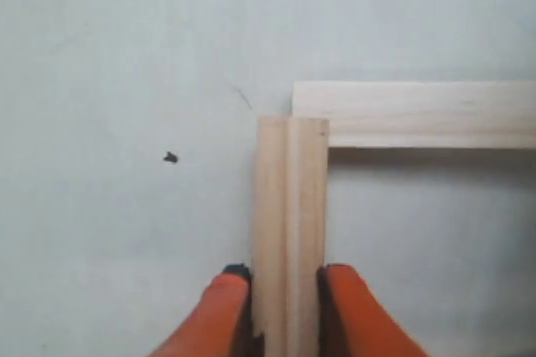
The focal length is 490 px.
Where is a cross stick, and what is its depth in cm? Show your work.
Position in the image: (453, 115)
Edges: (451, 148), (452, 82)
Apparent size = √((452 - 451)² + (148 - 82)²) = 66 px
Physical size ≈ 1.6 cm
Distance = focal length × physical size / apparent size = 490 × 1.6 / 66 = 11.9 cm
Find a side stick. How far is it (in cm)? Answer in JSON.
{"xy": [290, 181], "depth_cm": 11.1}
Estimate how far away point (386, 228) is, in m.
0.141
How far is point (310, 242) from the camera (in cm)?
11.0
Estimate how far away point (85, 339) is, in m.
0.142
